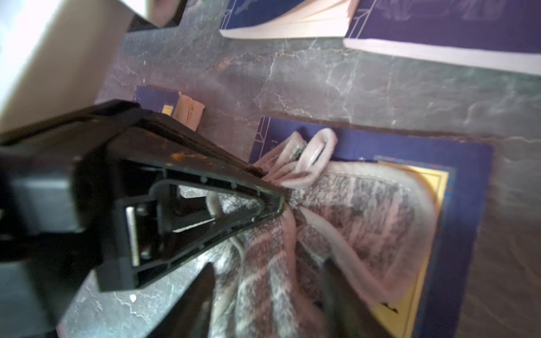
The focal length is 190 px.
Relative to the gripper, which way, right or left in the camera view, is the book located at (478, 33)'s sideways misalignment?
right
Moving sideways, through which edge could the book located at (478, 33) leave the frame only after the longer trip: right or left?
left
